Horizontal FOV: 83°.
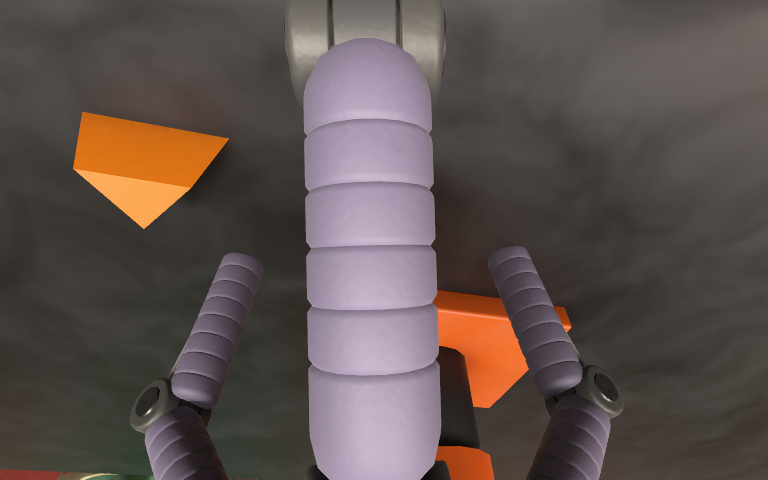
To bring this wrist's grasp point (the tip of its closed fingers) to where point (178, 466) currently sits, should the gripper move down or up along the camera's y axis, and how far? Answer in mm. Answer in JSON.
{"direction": "down", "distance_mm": 64}

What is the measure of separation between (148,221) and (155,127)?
1.35 inches

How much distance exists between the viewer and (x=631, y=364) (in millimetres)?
304

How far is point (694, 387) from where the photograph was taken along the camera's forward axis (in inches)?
13.17

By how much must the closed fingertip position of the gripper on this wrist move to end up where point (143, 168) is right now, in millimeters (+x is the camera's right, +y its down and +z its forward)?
(-78, -11, 15)

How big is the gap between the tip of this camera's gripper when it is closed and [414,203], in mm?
91

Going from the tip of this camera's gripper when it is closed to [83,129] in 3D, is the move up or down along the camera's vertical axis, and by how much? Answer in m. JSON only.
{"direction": "up", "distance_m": 0.025}

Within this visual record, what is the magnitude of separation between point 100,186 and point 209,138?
39 millimetres

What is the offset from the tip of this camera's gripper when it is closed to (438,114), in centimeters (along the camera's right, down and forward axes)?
(2.3, -3.2, 2.7)

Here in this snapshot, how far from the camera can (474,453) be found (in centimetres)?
20.9

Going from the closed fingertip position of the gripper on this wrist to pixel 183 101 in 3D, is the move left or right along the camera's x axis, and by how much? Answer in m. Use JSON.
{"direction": "left", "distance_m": 0.067}

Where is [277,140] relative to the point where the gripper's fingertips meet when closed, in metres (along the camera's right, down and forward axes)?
(-0.037, -0.024, 0.033)

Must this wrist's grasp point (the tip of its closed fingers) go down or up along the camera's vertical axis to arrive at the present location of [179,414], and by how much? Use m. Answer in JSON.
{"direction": "down", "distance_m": 0.058}

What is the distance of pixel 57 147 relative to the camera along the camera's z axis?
0.164 m

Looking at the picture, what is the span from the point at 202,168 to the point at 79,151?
0.126ft

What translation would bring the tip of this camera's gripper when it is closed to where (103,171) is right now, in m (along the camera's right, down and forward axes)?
(-0.089, -0.009, 0.010)

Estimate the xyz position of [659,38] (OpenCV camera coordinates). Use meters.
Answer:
(0.090, -0.066, 0.142)

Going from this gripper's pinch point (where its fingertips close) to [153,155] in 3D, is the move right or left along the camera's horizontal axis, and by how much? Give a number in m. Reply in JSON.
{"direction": "left", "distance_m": 0.077}

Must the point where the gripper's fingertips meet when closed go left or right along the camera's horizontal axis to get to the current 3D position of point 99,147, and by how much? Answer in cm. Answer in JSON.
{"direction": "left", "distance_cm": 9.3}

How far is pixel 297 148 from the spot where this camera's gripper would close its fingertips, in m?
0.052
